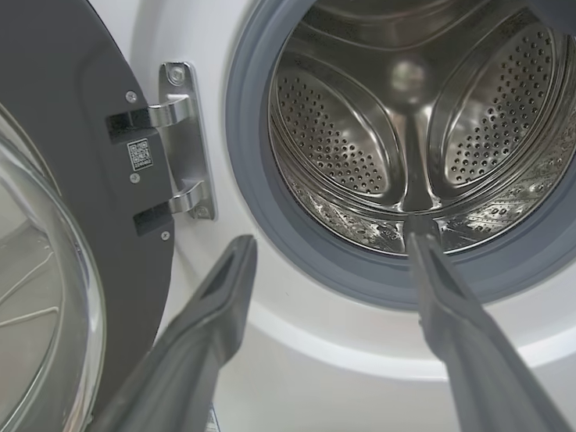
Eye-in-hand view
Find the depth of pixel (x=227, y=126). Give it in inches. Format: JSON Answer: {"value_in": 13.5}
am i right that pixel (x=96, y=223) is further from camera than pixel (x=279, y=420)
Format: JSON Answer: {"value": false}
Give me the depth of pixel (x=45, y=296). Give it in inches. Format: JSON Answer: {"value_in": 10.7}
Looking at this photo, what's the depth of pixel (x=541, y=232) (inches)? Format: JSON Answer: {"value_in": 13.5}
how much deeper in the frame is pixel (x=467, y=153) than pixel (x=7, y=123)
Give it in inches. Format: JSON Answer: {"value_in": 17.6}
